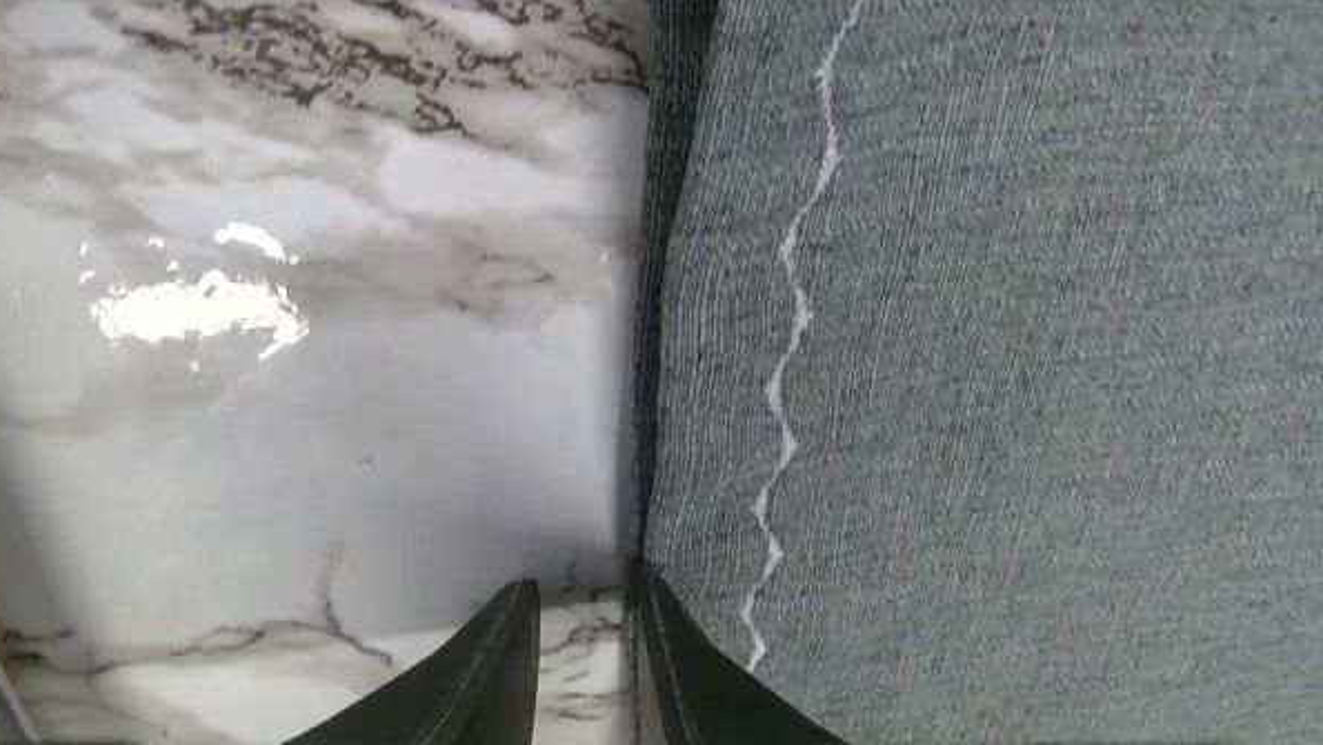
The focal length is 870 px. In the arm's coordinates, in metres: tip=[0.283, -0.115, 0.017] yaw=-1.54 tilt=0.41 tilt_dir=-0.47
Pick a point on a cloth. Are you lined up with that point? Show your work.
Cloth: at (979, 383)
Going straight down, the gripper lands at: (575, 582)
Error right in the image ≈ 0.070 m
Error up in the image ≈ 0.033 m
Image right, in the arm's axes = (cos(yaw), sin(yaw)) = (cos(-1.54), sin(-1.54)) = (0.031, -1.000)
Image up, in the arm's axes = (-sin(yaw), cos(yaw)) = (1.000, 0.031)
Move = error right × image right + error up × image up = 0.070 × (0.031, -1.000) + 0.033 × (1.000, 0.031) = (0.035, -0.069) m
New position = tip + move = (0.283, -0.115) + (0.035, -0.069) = (0.318, -0.184) m
Distance to move = √(0.035² + (-0.069)²) = 0.077 m
Lined up (within 0.02 m)? 0.077 ≥ 0.02, so no
